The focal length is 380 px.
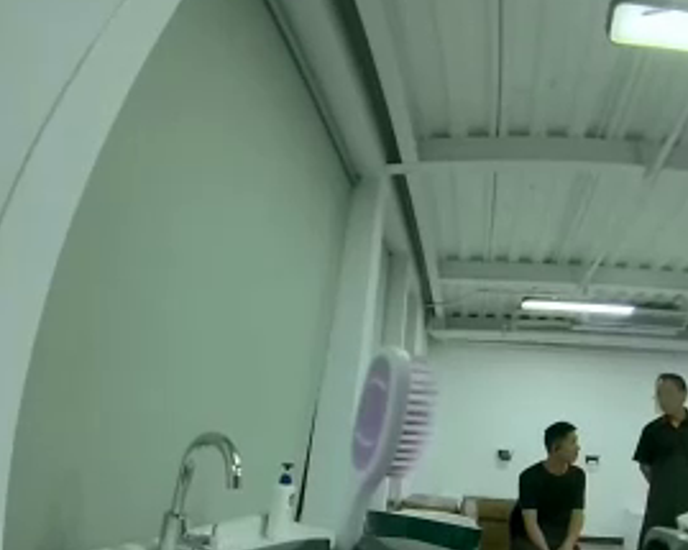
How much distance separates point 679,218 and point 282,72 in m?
2.97

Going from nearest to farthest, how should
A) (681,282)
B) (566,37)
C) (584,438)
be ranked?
(566,37) < (681,282) < (584,438)

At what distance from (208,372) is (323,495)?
38.40 inches

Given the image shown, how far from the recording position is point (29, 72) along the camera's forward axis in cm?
40.9

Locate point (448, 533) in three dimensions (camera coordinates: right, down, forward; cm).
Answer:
(56.8, 133.7, 169.2)

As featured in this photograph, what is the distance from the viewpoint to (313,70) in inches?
64.53

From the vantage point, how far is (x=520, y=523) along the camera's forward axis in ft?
5.93

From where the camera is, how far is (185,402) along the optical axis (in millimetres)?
905

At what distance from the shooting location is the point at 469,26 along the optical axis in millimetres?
1654

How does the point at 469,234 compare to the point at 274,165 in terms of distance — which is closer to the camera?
the point at 274,165

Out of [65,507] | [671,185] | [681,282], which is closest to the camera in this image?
[65,507]

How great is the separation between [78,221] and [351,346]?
1.40m

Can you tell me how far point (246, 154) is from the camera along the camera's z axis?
48.17 inches

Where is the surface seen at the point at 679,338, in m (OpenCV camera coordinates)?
(3.841, 0.544, 3.594)

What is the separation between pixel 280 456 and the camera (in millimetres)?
1370

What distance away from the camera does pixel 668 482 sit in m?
1.54

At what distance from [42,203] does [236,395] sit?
84.0 centimetres

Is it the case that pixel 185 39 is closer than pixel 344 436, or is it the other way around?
pixel 185 39

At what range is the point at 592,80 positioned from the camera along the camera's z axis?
175.1 cm

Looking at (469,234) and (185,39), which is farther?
(469,234)

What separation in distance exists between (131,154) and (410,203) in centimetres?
230.1

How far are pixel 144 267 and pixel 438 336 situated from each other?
396.3 cm

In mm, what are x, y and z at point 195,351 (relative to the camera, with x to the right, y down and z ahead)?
(-391, 192, 961)
